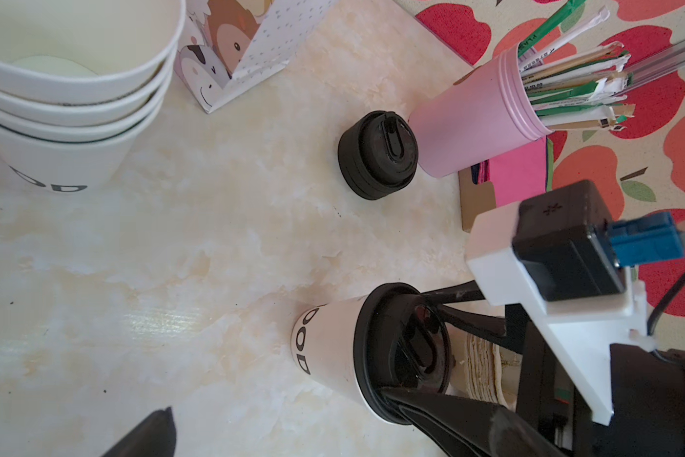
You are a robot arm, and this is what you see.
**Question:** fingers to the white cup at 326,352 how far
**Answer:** around 15.4 centimetres

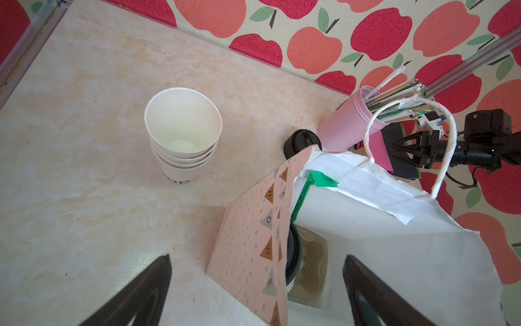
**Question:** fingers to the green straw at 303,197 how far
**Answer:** around 10.8 centimetres

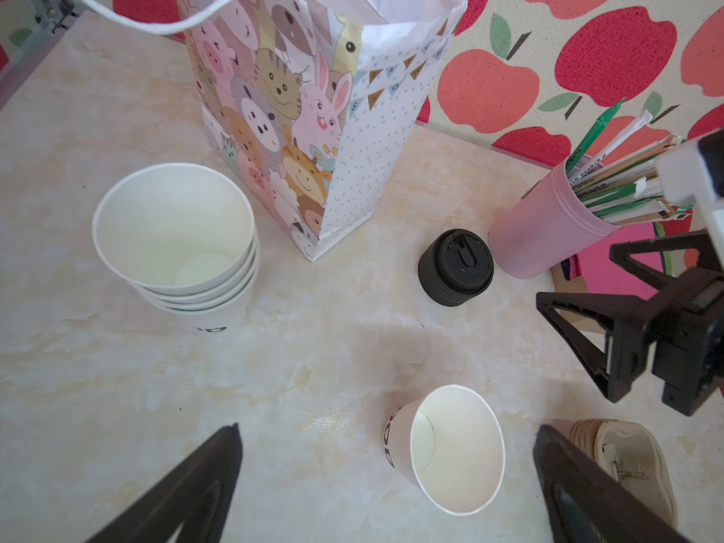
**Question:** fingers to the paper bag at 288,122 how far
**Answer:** around 23.2 centimetres

